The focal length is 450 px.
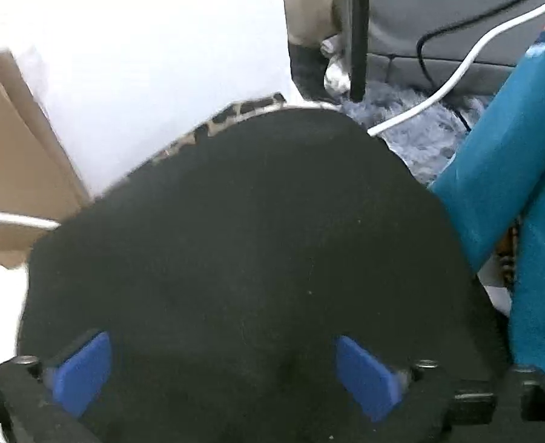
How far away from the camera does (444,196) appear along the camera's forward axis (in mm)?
288

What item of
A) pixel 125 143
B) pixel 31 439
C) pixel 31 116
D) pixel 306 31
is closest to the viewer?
pixel 31 439

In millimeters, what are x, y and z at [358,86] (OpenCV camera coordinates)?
(109, -167, 540)

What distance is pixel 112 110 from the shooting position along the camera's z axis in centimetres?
34.7

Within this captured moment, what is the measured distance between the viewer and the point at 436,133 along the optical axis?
0.493m

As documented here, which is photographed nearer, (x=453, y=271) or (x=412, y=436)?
(x=412, y=436)

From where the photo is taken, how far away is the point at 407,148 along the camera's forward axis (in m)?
0.476

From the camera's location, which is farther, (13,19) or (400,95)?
(400,95)

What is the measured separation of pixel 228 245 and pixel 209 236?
0.045 feet

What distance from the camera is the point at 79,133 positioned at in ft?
1.151

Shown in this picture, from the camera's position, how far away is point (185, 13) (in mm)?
305

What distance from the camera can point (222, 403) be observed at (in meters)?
0.215

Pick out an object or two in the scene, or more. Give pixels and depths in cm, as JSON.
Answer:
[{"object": "black garment", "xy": [249, 257], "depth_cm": 26.0}]

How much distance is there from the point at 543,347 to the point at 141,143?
345mm

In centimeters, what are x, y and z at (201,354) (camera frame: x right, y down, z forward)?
(-3.7, 7.0, 22.8)

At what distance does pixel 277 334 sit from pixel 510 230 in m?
0.160

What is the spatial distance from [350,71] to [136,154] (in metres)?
0.296

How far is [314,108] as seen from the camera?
0.331m
